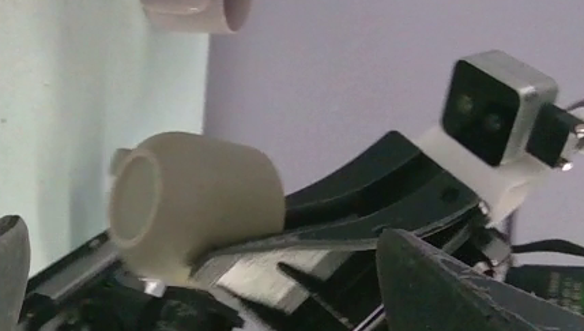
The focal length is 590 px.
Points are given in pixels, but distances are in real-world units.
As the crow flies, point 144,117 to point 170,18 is 0.118 m.
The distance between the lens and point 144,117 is 0.628 m.
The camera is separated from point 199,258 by 0.221 m.
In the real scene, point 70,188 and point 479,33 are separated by 0.492 m, point to point.
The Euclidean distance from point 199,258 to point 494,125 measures 0.142 m.
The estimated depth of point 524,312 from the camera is 0.095 m.
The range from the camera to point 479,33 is 0.711 m.
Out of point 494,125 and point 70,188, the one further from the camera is point 70,188.
